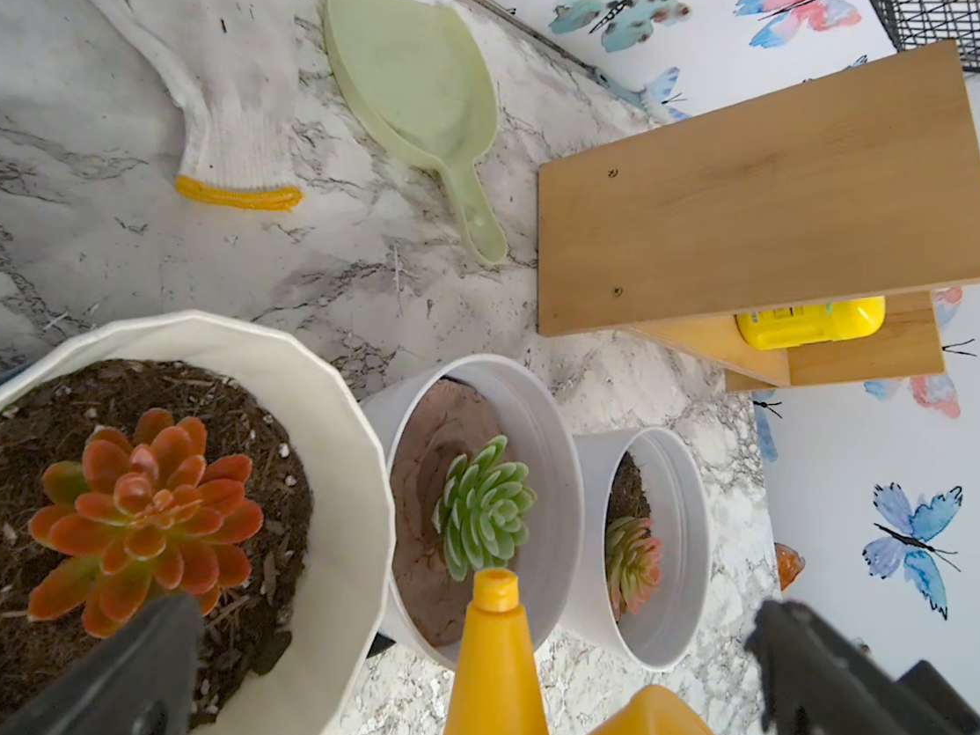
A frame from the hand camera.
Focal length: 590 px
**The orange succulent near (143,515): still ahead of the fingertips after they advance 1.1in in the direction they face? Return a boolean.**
True

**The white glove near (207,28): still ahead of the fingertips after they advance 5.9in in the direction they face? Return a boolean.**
True

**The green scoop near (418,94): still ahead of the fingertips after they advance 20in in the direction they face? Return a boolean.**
False

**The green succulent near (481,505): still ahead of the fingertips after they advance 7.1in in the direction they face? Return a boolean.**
False

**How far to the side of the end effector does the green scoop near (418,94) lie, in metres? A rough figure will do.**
left 0.04

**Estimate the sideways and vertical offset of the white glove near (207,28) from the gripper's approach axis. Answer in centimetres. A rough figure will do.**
left 15, up 6

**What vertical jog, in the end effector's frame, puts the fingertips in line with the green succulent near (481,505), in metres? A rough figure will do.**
down 0.11

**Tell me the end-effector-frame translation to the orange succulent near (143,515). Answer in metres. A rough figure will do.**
left 0.10, down 0.05, forward 0.07

